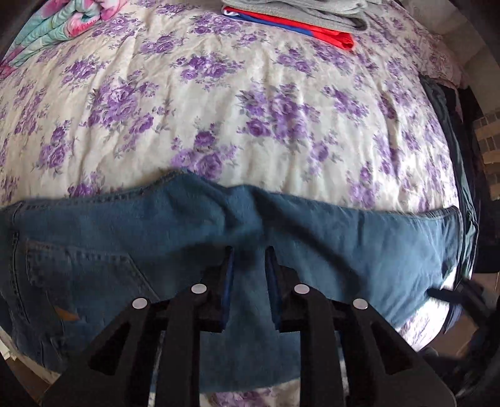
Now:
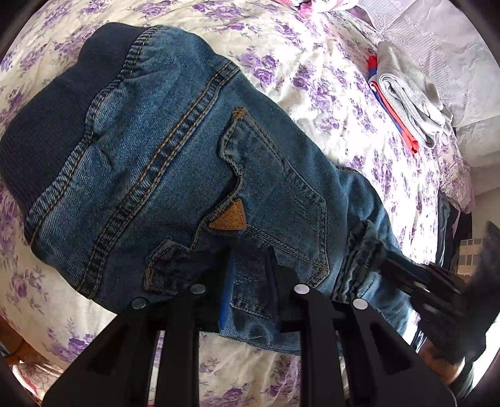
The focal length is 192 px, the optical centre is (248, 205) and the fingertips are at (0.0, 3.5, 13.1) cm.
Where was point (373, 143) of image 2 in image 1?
[237, 86]
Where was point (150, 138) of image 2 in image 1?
out of view
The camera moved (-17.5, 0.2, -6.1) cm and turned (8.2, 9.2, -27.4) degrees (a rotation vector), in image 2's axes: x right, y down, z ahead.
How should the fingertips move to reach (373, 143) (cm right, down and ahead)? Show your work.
Match in image 1: (237, 86)
Lens distortion: too large to triangulate
Estimated depth ≈ 22.7 cm
Right of the camera ≈ 18.2 cm
Down from the camera ≈ -9.0 cm
From the fingertips = (right, down, depth) − fingertips = (18.2, -9.0, 22.7) − (0.0, 3.5, 13.1) = (18.2, -12.5, 9.6) cm
Is that point where the fingertips would close? no
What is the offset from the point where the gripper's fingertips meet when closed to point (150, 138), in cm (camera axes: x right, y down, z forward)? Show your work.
Match in image 1: out of view, so can't triangulate
Estimated depth ≈ 7.0 cm
Right of the camera ≈ -4.2 cm
Down from the camera ≈ -2.9 cm
From the fingertips = (right, down, depth) − fingertips = (-4.2, -2.9, 7.0) − (0.0, 3.5, 13.1) = (-4.2, -6.4, -6.1) cm
Is that point where the fingertips would close? no
